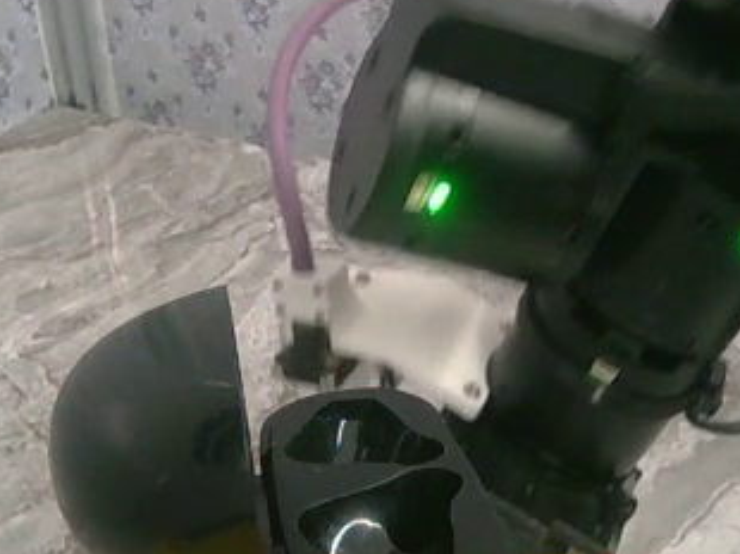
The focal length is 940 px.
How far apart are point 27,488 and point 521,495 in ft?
0.915

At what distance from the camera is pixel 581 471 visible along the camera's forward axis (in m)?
0.284

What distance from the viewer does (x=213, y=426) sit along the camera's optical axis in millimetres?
70

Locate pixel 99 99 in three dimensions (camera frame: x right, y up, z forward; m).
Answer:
(-0.257, 0.169, 0.895)

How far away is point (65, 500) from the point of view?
0.246ft

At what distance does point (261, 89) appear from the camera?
83.0 centimetres

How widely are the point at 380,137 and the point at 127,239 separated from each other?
46.4 centimetres

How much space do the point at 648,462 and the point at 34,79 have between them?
2.127 feet

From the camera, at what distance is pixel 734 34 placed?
22.6 centimetres

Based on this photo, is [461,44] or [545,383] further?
[545,383]

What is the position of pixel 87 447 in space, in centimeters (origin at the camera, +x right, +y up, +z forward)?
(-2.2, -1.3, 7.2)

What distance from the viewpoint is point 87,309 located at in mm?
580

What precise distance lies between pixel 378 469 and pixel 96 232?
23.70 inches

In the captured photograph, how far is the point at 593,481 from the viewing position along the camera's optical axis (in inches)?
11.26

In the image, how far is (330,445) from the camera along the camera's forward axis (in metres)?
0.099

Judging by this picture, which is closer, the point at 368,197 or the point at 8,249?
the point at 368,197

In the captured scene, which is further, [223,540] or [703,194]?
[703,194]

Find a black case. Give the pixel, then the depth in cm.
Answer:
[378, 521], 8.4 cm
